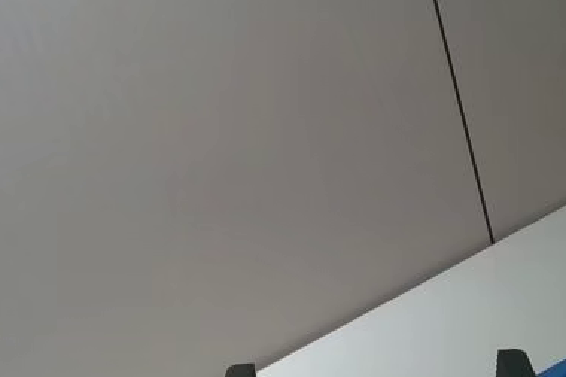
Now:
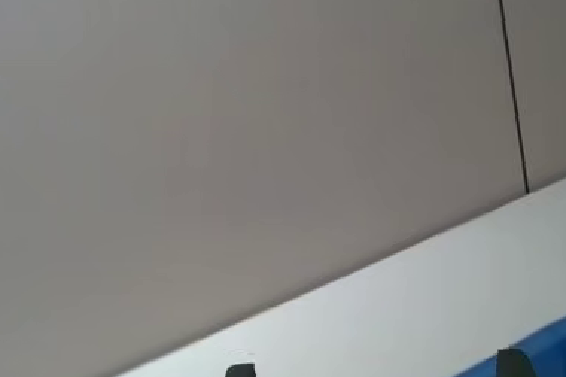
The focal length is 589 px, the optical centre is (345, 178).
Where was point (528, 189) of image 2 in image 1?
[492, 239]
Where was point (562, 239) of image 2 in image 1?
[527, 289]
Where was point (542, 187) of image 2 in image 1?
[506, 236]
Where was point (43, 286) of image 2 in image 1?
out of view
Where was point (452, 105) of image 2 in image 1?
[408, 161]
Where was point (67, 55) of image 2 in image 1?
[11, 138]
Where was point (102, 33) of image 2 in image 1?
[46, 113]
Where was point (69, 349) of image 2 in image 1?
out of view
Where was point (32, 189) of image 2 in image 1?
out of view
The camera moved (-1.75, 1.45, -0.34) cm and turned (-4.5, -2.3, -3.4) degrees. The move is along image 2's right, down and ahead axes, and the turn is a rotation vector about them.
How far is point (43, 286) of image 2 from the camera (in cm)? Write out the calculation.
Same point in image 1: out of view, so can't triangulate
Depth ≈ 46.3 cm
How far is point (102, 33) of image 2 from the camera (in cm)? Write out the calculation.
Same point in image 1: (46, 113)
Lens distortion: small
Corrected for the turn = (46, 113) rotated by (4.5, 2.3, 3.4) degrees = (77, 50)
Shift in x = 77 - 102 = -25 px
Pixels from centre = 77 - 345 = -268 px
Depth = (focal length * move right - pixels from centre * move ahead) / shift = (589 * (-1.75) - (-268) * (-0.34)) / (-25) = (-1030.75 - 91.12) / (-25) = -1121.87 / (-25) = 44.9 cm
